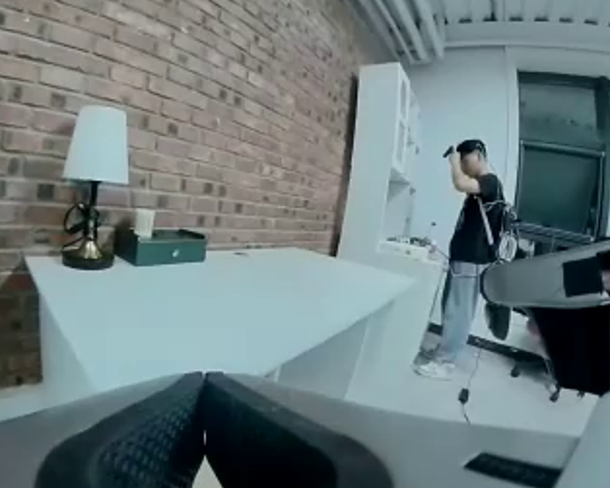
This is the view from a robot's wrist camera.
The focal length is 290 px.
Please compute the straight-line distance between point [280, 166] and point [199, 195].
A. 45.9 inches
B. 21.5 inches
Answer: B.
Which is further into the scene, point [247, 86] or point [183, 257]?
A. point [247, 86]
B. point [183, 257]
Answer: A.
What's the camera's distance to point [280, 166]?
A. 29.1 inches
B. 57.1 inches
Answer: B.
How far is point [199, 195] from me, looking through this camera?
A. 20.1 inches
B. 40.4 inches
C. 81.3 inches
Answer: B.
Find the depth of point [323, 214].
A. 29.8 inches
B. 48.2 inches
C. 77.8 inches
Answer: C.
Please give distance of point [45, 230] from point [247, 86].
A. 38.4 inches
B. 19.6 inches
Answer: A.
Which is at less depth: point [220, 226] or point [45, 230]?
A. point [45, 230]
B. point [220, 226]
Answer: A.
